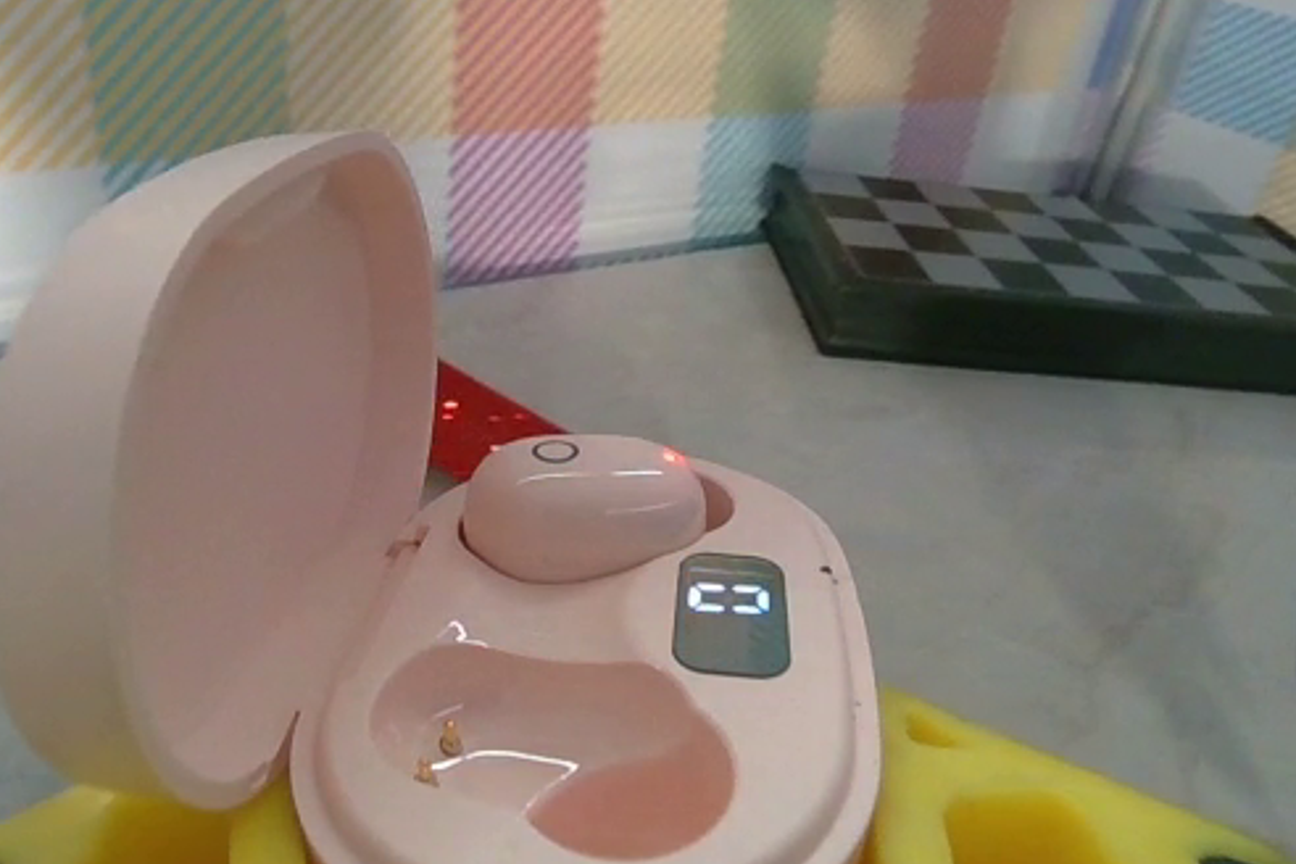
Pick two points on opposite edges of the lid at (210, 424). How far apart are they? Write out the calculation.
Real span ≈ 4.1 cm
Edge pixels: (158, 791), (250, 144)
Span in the image = √((250 − 158)² + (791 − 144)²) = 654 px
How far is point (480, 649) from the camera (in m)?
0.075
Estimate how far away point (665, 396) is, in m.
0.502
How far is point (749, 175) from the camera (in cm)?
68.2
